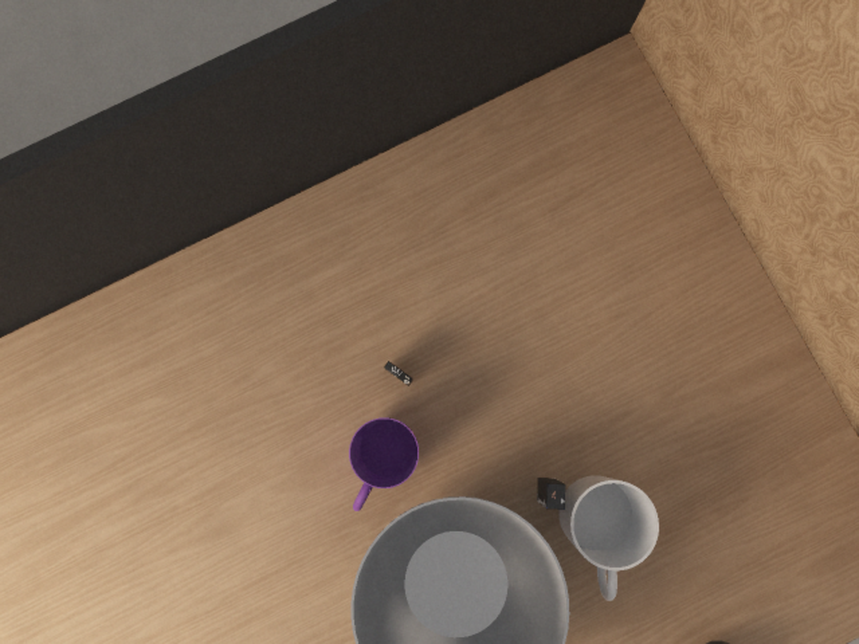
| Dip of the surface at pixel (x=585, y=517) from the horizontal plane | 0 deg |
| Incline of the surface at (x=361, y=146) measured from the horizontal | 90 deg |
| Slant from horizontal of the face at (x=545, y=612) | 67 deg |
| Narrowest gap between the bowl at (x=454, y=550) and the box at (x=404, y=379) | 131 millimetres |
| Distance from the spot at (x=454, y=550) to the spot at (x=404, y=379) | 212 millimetres |
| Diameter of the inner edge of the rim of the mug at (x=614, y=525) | 88 millimetres |
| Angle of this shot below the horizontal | 83 deg |
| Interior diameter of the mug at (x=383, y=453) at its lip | 73 millimetres |
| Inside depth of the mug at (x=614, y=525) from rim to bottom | 85 millimetres |
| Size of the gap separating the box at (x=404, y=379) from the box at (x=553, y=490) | 187 millimetres |
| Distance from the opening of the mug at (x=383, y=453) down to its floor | 82 millimetres |
